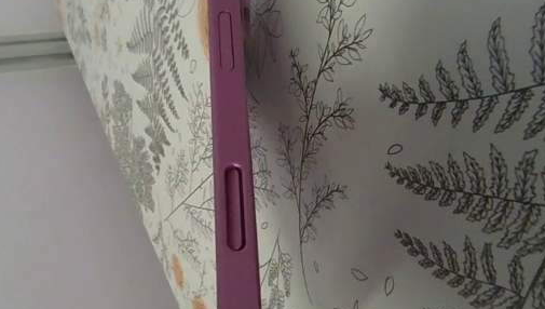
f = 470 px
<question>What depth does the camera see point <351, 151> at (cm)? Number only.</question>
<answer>13.7</answer>
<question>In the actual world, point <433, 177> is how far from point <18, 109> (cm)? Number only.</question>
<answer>48.3</answer>
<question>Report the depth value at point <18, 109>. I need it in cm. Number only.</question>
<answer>48.1</answer>
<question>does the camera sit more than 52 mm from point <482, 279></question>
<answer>yes</answer>
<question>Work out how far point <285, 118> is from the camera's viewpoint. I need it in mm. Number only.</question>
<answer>163</answer>
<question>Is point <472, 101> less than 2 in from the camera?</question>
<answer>no</answer>
